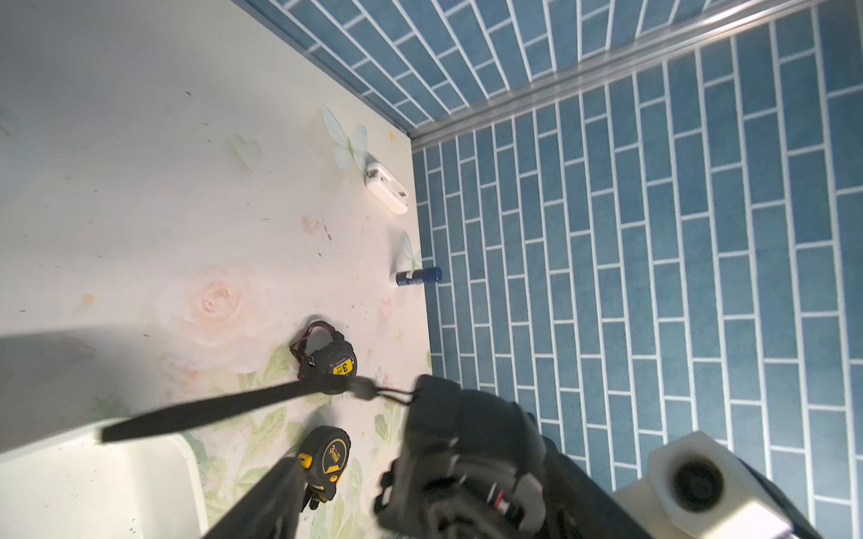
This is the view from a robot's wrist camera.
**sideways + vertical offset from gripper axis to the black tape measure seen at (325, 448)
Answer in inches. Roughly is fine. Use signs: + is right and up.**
-4, -9

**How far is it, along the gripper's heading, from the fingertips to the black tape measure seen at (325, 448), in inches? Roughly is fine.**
7

